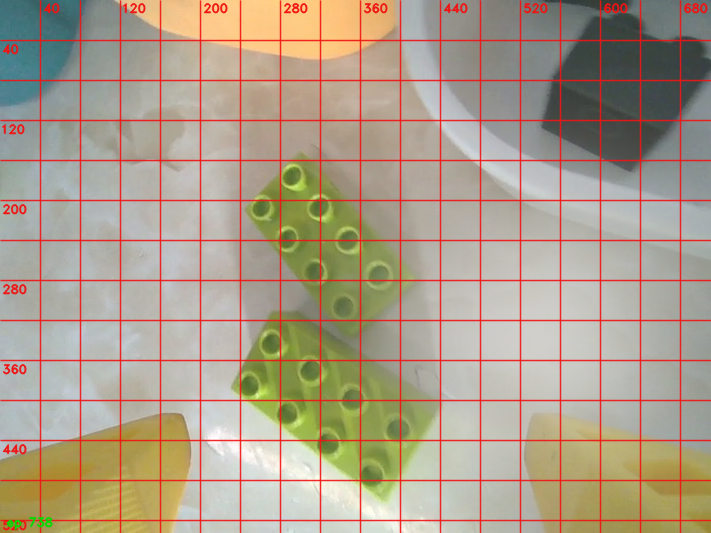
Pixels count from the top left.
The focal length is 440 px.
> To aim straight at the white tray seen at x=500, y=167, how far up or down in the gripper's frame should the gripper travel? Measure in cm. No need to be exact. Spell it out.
five centimetres up
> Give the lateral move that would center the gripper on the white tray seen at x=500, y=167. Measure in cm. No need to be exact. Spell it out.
three centimetres right
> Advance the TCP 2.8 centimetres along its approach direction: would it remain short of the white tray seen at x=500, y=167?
no
